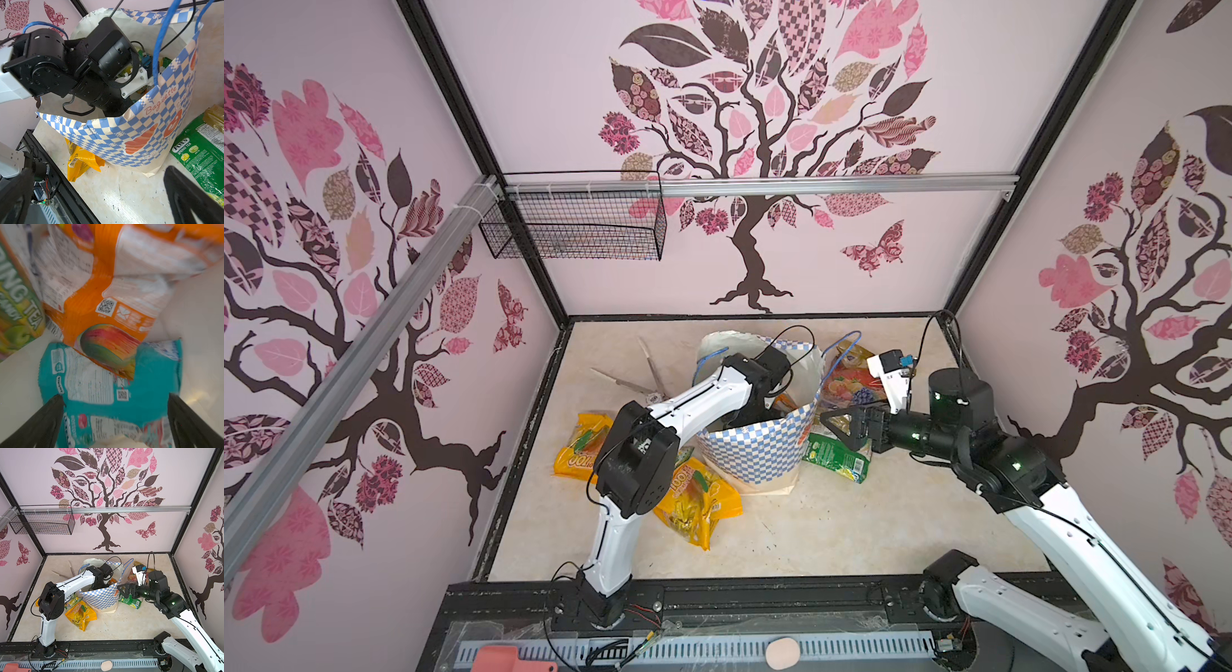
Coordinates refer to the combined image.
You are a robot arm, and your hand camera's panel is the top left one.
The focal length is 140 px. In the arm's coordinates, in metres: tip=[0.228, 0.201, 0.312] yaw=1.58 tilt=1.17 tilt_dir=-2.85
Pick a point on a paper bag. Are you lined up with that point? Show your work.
Paper bag: at (151, 128)
Going straight down, the gripper lands at: (176, 194)
Gap right in the picture: about 0.024 m (measured in the arm's xy plane; from this camera angle, the point appears left of the landing spot)
Gap up in the picture: about 0.058 m
Picture right, in the arm's axes = (cos(yaw), sin(yaw)) = (cos(1.58), sin(1.58)) = (-0.009, 1.000)
Picture up, in the arm's axes = (-sin(yaw), cos(yaw)) = (-1.000, -0.009)
Move = gap right * picture right + gap up * picture up = 0.024 * (-0.009, 1.000) + 0.058 * (-1.000, -0.009) = (-0.058, 0.023) m
New position = tip + move = (0.228, 0.201) + (-0.058, 0.023) = (0.170, 0.224) m
Distance to move = sqrt((-0.058)^2 + 0.023^2) = 0.062 m
Lined up (within 0.02 m)? 0.062 >= 0.02, so no
